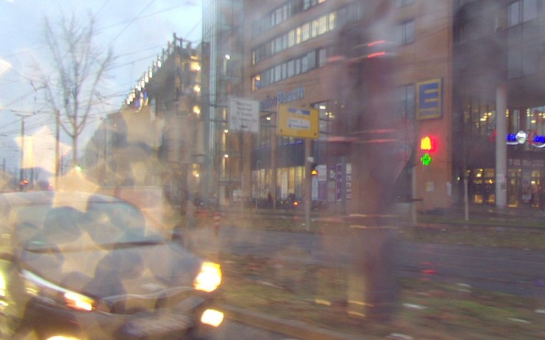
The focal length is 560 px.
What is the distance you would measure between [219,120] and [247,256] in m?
22.6

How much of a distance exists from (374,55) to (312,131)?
112ft

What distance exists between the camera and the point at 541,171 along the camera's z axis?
47626mm

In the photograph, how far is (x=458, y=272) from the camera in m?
11.3

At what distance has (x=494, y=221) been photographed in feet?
109

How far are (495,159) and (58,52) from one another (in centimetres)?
3781

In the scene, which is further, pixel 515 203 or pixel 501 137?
pixel 515 203

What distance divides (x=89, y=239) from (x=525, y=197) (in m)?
44.5

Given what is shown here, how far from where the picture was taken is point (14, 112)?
3218cm

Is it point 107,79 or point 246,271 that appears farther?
point 107,79

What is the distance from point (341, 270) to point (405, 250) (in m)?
5.82

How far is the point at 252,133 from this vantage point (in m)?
36.9

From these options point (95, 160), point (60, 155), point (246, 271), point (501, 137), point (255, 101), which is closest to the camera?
point (246, 271)

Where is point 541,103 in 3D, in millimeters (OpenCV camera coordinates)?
(24694, -5981, 49105)

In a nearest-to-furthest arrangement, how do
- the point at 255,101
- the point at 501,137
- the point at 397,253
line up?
the point at 397,253 < the point at 255,101 < the point at 501,137

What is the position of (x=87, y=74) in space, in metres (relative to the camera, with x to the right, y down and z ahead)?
(-4.40, -2.24, 14.61)

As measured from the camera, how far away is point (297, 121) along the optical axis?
129 feet

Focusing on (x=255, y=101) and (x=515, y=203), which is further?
(x=515, y=203)

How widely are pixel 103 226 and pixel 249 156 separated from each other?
2444 centimetres

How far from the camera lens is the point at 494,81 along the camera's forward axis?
1619 inches

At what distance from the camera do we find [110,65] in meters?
14.2

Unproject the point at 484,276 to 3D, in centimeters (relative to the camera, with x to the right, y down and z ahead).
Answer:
(417, 205, 1064)

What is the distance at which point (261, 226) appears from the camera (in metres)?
27.6
